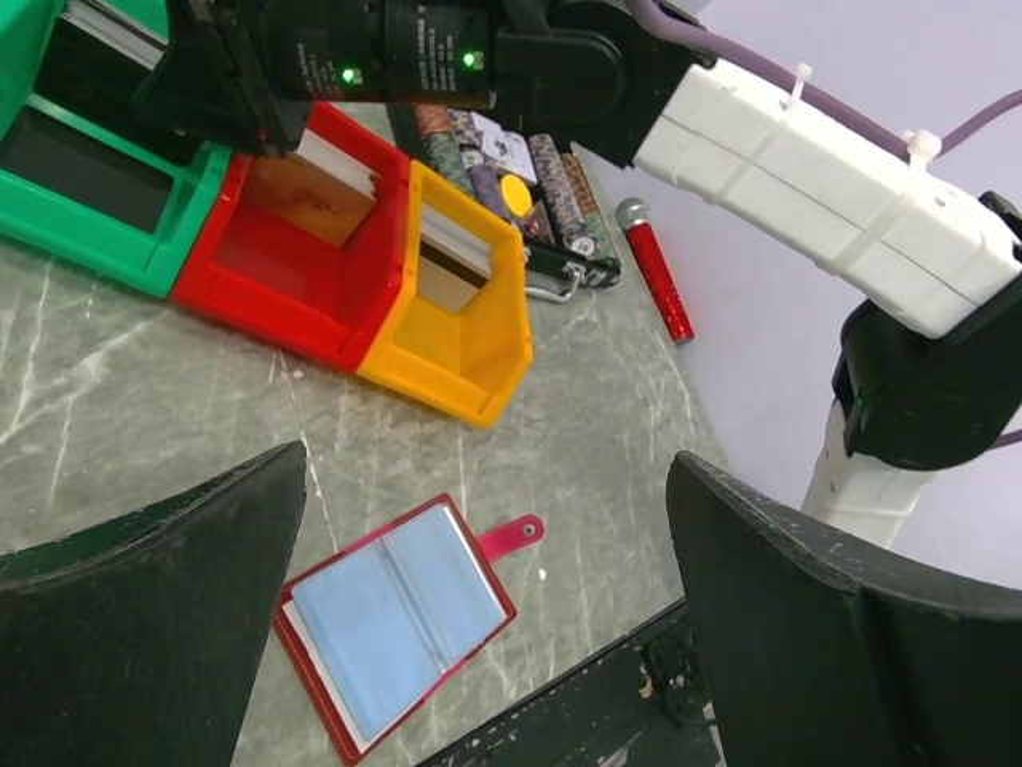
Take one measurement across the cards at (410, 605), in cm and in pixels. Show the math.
Real span ≈ 10.6 cm
Endpoints: (354, 543), (463, 664)
Span in the image = sqrt((463 - 354)^2 + (664 - 543)^2) = 163 px
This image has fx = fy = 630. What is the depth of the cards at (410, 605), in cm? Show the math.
Distance = focal length * real span / span in the image = 630 * 10.6 / 163 = 41.0 cm
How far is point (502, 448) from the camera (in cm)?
53.4
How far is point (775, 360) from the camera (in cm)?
82.2
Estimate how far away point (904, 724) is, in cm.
6.2
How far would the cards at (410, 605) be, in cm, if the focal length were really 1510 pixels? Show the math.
Distance = focal length * real span / span in the image = 1510 * 10.6 / 163 = 98.2 cm
